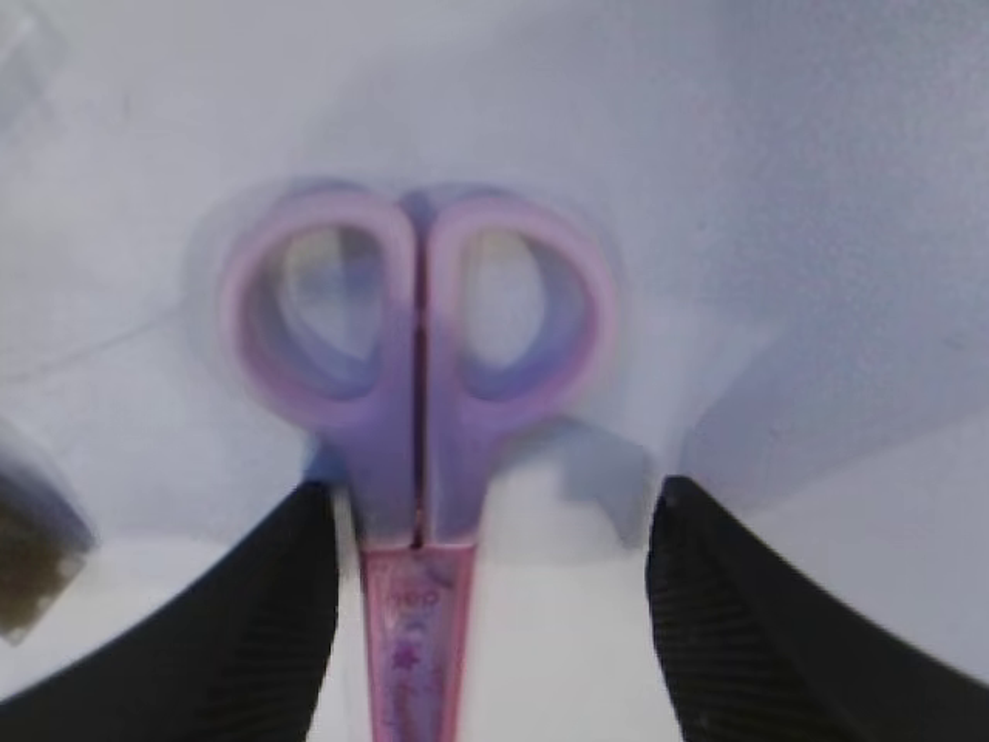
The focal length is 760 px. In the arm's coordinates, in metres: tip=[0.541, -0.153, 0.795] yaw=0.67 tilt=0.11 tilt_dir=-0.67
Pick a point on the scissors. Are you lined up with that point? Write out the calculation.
Scissors: at (419, 356)
Spot straight below the gripper: (490, 501)
Offset right in the picture ≈ -0.010 m
Offset up in the picture ≈ 0.027 m
Picture right, in the arm's axes = (cos(yaw), sin(yaw)) = (cos(0.67), sin(0.67)) = (0.784, 0.621)
Picture up, in the arm's axes = (-sin(yaw), cos(yaw)) = (-0.621, 0.784)
Move = offset right × picture right + offset up × picture up = -0.010 × (0.784, 0.621) + 0.027 × (-0.621, 0.784) = (-0.025, 0.015) m
Goal = tip + move = (0.541, -0.153) + (-0.025, 0.015) = (0.516, -0.138) m
Distance to move = √((-0.025)² + 0.015²) = 0.029 m
Lined up (within 0.02 m)? 0.029 ≥ 0.02, so no
